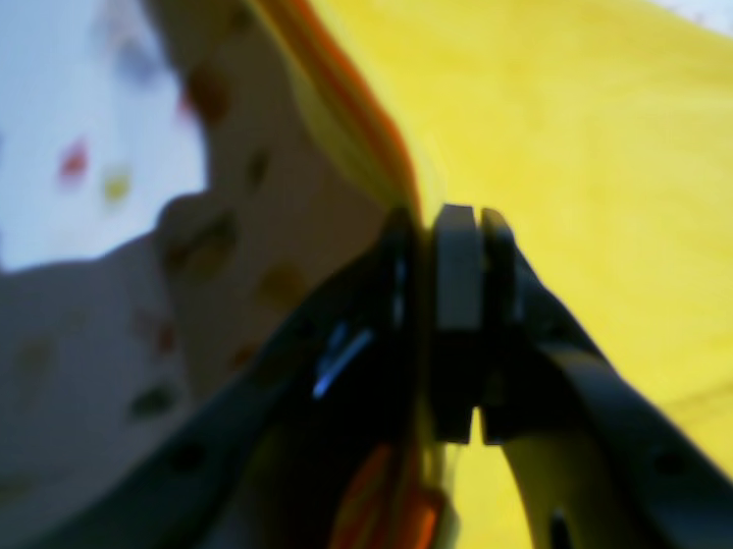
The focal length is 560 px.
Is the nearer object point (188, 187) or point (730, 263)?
point (188, 187)

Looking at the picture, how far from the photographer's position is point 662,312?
0.202 m

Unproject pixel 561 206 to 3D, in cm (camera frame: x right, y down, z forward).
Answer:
(6.8, -2.4, 18.8)

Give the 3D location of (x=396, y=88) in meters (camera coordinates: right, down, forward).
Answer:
(0.010, -0.057, 0.170)

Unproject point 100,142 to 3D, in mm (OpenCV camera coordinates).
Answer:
(-63, -32, 143)

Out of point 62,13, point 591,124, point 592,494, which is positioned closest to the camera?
point 592,494

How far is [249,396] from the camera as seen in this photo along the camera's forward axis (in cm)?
7.5

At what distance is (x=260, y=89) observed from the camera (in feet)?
0.515

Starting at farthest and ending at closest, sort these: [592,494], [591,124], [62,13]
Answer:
[591,124], [62,13], [592,494]

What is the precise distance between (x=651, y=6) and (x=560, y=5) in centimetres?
5.2

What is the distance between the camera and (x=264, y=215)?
0.156m

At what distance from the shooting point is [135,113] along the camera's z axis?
0.146 meters

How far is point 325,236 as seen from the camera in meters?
0.159

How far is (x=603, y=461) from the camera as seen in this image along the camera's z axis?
0.060 metres

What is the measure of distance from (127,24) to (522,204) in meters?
0.123

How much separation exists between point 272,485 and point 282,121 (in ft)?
0.370

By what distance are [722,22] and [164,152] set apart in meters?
0.258

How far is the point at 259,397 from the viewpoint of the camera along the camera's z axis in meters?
0.074

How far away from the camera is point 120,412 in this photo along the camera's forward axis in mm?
140

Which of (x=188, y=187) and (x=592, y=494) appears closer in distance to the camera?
(x=592, y=494)

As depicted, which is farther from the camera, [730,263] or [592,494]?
[730,263]

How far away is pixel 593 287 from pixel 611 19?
102mm
